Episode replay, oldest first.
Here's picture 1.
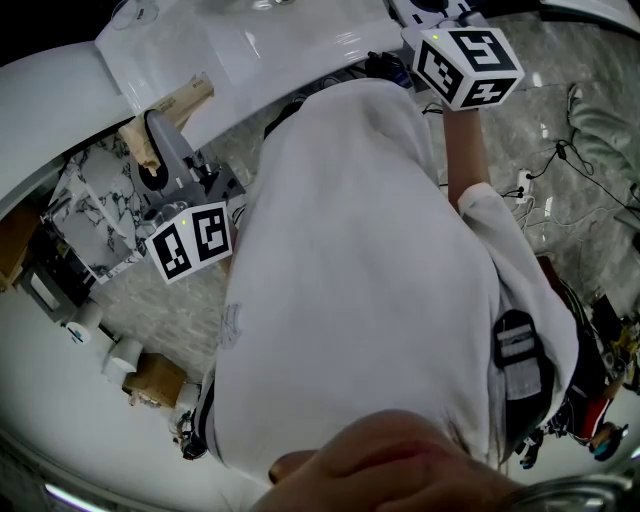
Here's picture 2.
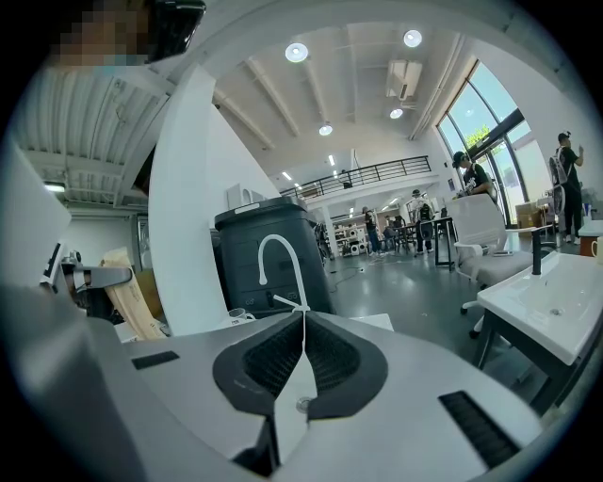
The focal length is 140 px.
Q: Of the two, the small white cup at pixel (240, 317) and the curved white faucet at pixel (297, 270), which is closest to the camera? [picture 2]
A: the curved white faucet
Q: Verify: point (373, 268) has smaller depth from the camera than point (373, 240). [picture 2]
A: yep
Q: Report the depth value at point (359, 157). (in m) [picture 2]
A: 5.07 m
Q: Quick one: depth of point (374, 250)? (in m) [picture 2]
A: 4.25 m
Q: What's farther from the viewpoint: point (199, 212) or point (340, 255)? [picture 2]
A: point (340, 255)
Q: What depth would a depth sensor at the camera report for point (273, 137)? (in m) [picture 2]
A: 5.25 m
